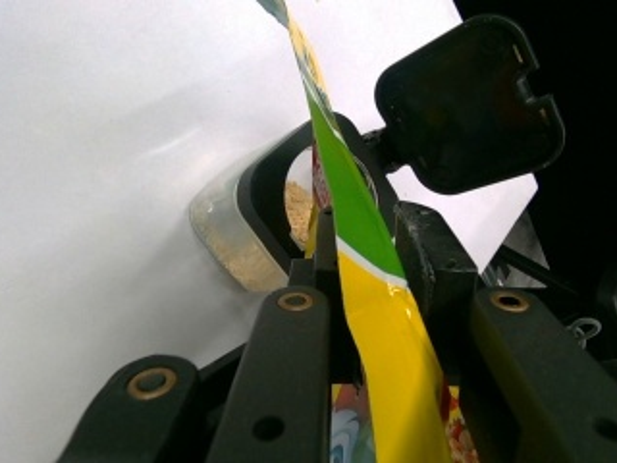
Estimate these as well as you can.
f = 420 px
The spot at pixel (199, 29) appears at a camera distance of 257 millimetres.
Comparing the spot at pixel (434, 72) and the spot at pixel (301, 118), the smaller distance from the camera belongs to the spot at pixel (434, 72).
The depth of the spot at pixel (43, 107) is 209 millimetres.
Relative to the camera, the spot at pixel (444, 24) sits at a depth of 391 millimetres.
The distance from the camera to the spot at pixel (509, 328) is 66 millimetres.
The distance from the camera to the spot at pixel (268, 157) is 184 millimetres.
